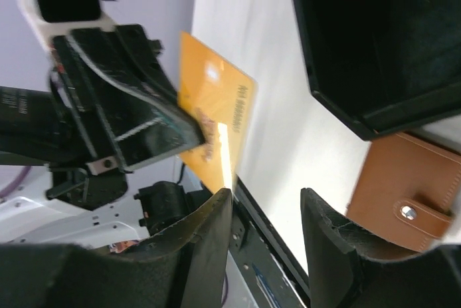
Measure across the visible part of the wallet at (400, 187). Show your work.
Real size: about 7.8 cm
Opposite edges: (360, 173), (449, 206)
Size in the image = sqrt((449 - 360)^2 + (206 - 173)^2) = 95 px
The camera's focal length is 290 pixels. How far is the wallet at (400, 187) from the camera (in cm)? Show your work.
Depth = focal length * real size / size in the image = 290 * 7.8 / 95 = 23.8 cm
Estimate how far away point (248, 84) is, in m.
0.122
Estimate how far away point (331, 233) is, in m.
0.086
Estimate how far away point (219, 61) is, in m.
0.129
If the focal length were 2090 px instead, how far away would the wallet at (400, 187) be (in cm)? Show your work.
Depth = focal length * real size / size in the image = 2090 * 7.8 / 95 = 171.6 cm
